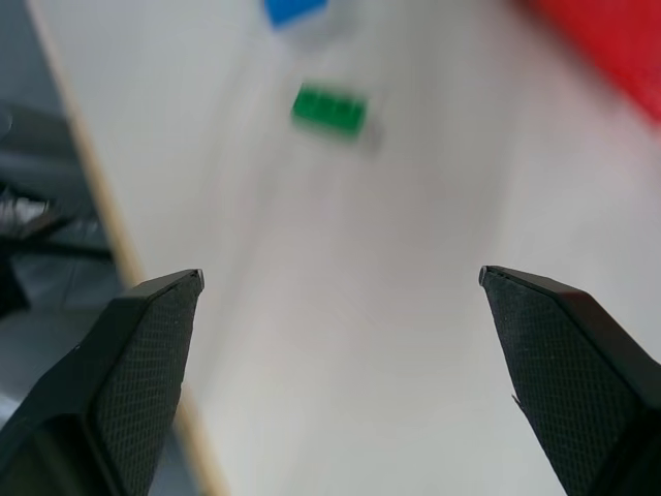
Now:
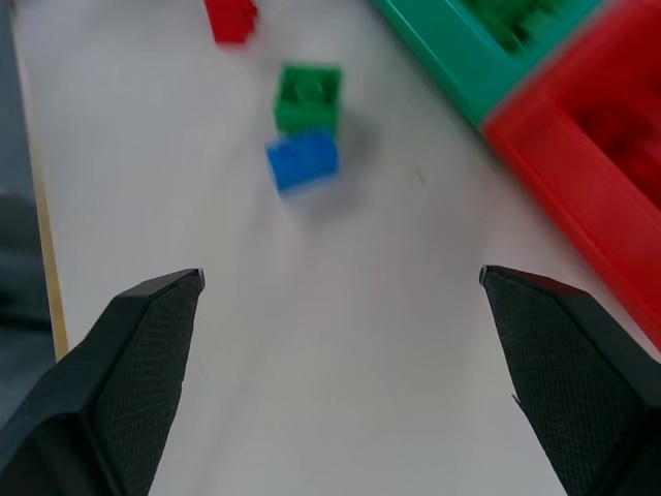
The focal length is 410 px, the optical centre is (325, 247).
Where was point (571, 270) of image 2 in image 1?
[543, 79]
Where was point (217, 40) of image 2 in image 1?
out of view
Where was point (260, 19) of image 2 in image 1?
out of view
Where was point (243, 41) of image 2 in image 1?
out of view
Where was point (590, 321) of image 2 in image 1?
on the gripper
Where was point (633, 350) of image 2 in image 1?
on the gripper
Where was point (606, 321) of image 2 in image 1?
on the gripper
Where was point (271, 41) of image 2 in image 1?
out of view
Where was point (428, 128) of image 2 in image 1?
out of view
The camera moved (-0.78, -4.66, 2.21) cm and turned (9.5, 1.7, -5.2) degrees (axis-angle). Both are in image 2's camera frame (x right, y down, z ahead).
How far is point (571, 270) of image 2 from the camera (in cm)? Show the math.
Same point in image 1: (543, 79)
Lens distortion: small
With the camera's turn undone = (543, 79) rotated by (-9.5, -1.7, 5.2) degrees = (528, 174)
Parallax in y = 174 - 270 = -96 px
Pixels from centre = 174 - 247 = -73 px
Depth = (focal length * move down - pixels from centre * move ahead) / parallax = (410 * (-4.66) - (-73) * 2.21) / (-96) = (-1910.6 - (-161.33)) / (-96) = -1749.27 / (-96) = 18.2 cm
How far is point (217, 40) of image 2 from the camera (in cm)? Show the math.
Same point in image 1: out of view, so can't triangulate
Depth ≈ 25.1 cm
